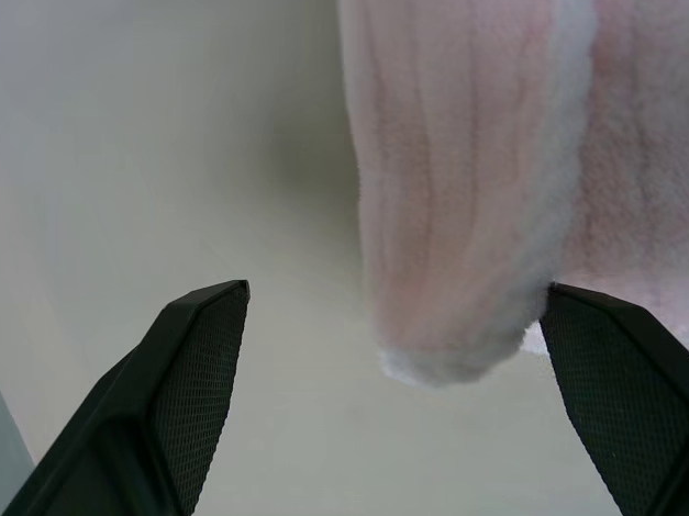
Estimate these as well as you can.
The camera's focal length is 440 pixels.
**Which one's nearer, the spot at [645, 90] or the spot at [413, 226]?**
The spot at [645, 90].

**Under 200 millimeters from the camera, the spot at [478, 26]?**
Yes.

**What's the depth of the spot at [429, 122] in this frame (millimeters)?**
105 millimeters.

**Who's farther from the camera here, the spot at [119, 384] or the spot at [374, 32]?**
The spot at [374, 32].

**Is the spot at [140, 366] less than 100 millimeters from the camera?**
Yes.

